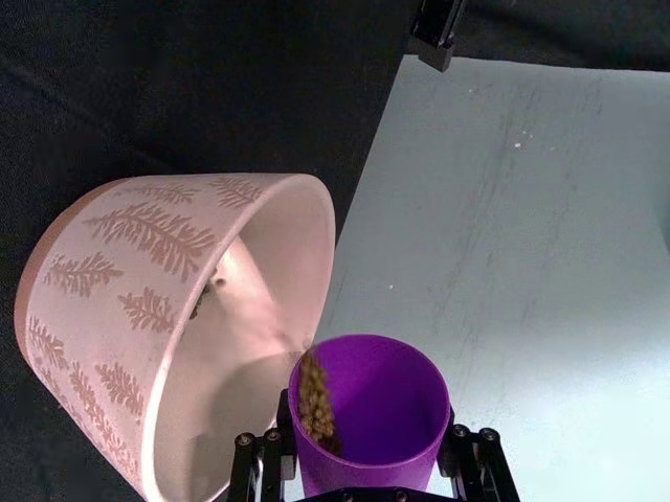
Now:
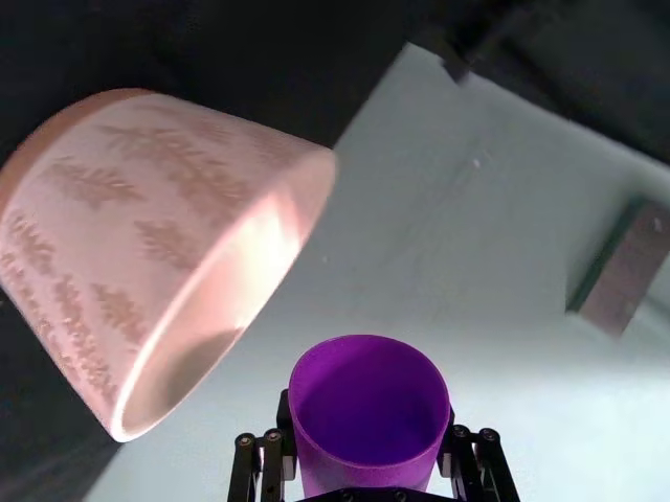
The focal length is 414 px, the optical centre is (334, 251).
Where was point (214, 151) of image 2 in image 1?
[180, 210]
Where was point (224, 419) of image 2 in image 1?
hidden
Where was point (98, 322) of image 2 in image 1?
[108, 402]
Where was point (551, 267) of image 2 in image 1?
[639, 226]
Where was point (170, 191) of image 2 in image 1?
[143, 260]
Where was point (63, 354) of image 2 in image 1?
[95, 440]
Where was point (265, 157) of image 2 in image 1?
[227, 201]
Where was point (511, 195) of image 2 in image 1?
[566, 164]
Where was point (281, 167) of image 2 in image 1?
[242, 206]
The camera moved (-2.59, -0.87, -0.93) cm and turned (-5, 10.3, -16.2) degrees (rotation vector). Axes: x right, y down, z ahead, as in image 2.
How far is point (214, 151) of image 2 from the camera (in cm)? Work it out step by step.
Match in image 1: (180, 210)
Lens distortion: small
With the camera's turn undone = (180, 210) rotated by (5, -10.3, 16.2) degrees = (111, 111)
Parallax in x = 111 - 214 = -103 px
Pixels from centre = 111 - 334 = -223 px
Depth = (focal length * move right - pixels from centre * move ahead) / parallax = (414 * (-2.59) - (-223) * (-0.93)) / (-103) = (-1072.26 - 207.39) / (-103) = -1279.65 / (-103) = 12.4 cm
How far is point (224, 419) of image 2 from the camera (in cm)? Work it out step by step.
Match in image 1: hidden, so can't triangulate
Depth by eye ~ 75.2 cm
